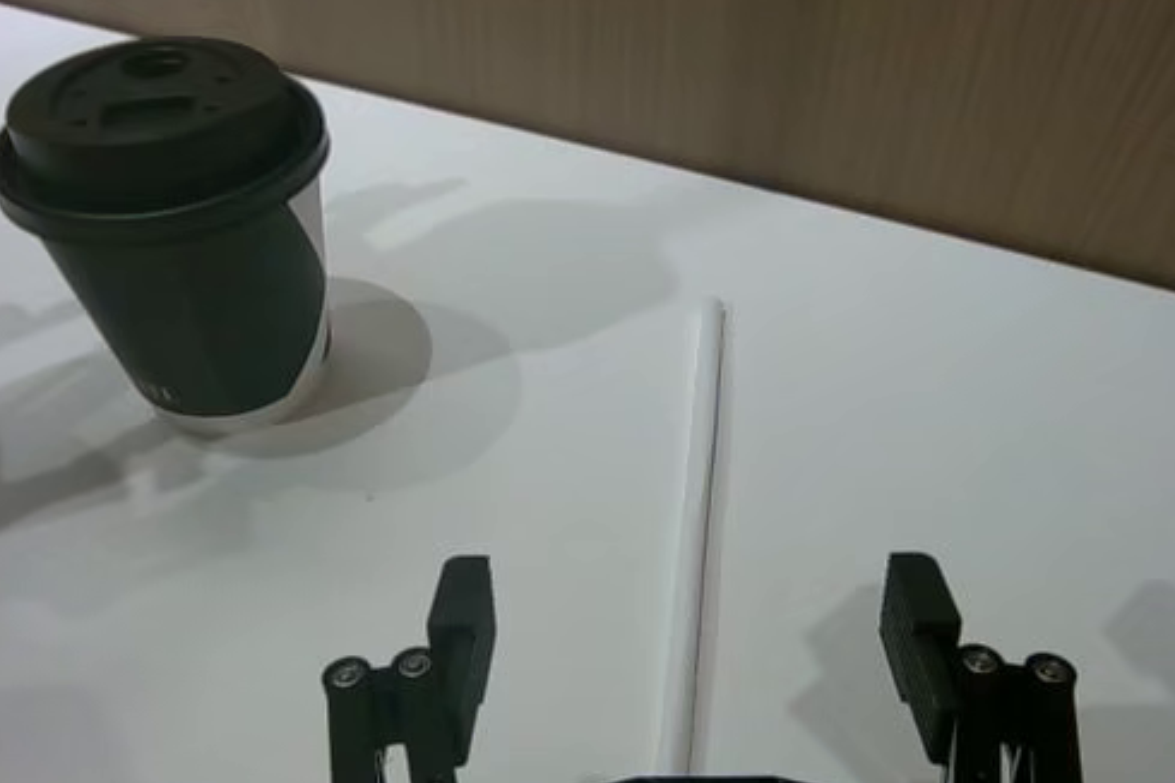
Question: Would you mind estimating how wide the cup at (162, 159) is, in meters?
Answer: Close to 0.081 meters.

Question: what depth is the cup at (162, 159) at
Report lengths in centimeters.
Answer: It's 22.6 centimeters away.

